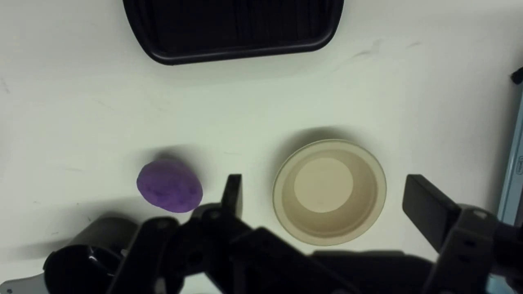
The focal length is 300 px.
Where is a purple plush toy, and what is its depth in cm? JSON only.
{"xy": [170, 186], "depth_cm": 36.8}
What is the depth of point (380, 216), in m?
0.468
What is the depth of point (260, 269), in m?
0.084
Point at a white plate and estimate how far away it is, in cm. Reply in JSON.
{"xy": [322, 184], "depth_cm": 44.7}
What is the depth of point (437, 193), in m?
0.132
